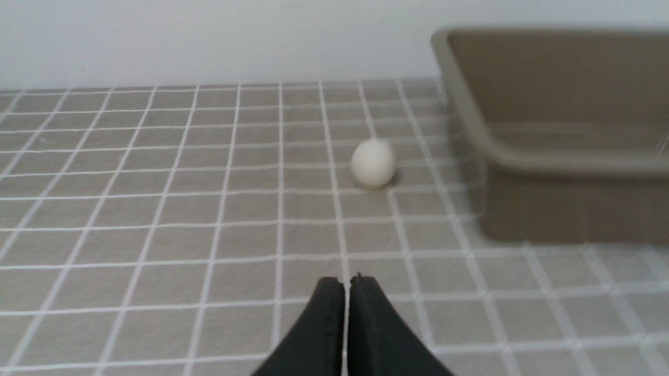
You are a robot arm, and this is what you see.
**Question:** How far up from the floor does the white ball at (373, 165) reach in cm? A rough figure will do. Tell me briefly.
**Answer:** Its top is 4 cm up.

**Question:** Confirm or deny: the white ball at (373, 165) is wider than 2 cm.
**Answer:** yes

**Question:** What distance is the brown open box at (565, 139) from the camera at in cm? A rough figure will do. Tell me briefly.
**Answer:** That's 48 cm.

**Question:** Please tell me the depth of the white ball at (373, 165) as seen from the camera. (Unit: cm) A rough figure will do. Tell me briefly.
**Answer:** Somewhere near 40 cm.

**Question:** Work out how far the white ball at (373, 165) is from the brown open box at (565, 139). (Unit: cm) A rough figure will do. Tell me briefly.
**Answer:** About 22 cm apart.

